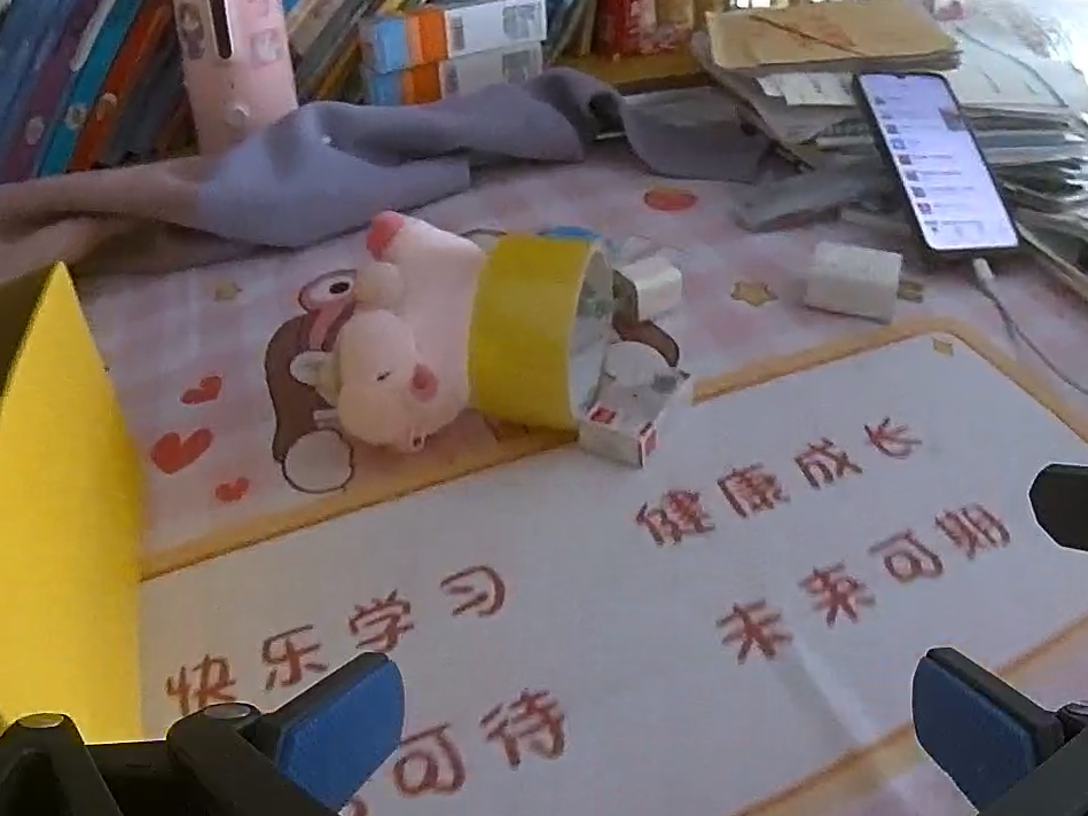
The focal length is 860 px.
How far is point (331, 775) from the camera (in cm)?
11.1
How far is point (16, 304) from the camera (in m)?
0.279
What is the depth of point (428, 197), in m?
0.569
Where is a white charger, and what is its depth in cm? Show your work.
Location: (854, 281)
Opposite edges: (806, 272), (898, 289)
Size in the image = √((898 − 806)² + (289 − 272)²) = 94 px
Physical size ≈ 5.2 cm
Distance from the camera = focal length × physical size / size in the image = 860 × 5.2 / 94 = 47.6 cm
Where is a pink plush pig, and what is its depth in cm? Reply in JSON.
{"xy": [401, 340], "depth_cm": 34.4}
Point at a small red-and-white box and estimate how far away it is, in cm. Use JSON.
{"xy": [623, 437], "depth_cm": 36.5}
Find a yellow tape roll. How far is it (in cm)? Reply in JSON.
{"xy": [533, 335], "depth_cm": 33.7}
